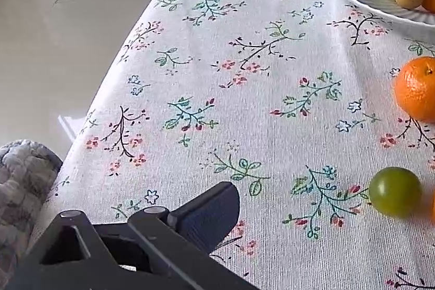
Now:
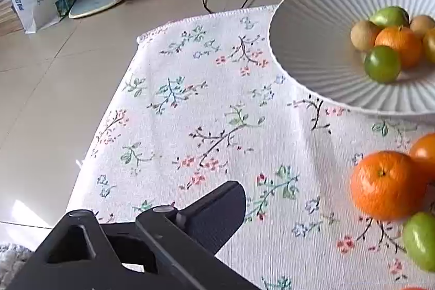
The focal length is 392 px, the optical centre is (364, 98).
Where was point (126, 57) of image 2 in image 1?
[130, 6]
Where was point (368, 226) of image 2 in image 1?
[408, 127]
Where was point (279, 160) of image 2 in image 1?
[321, 68]
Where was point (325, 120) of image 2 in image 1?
[364, 38]
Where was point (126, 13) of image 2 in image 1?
out of view
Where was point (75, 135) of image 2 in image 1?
[72, 77]
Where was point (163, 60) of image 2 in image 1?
out of view
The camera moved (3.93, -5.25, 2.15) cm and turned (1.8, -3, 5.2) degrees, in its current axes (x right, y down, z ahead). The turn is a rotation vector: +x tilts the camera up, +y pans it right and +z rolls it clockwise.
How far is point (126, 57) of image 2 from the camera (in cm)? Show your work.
Same point in image 1: (130, 6)
Lens distortion: too large to triangulate
Depth: about 90.8 cm
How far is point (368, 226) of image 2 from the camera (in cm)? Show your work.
Same point in image 1: (408, 127)
Lens distortion: too large to triangulate
Depth: about 22.2 cm
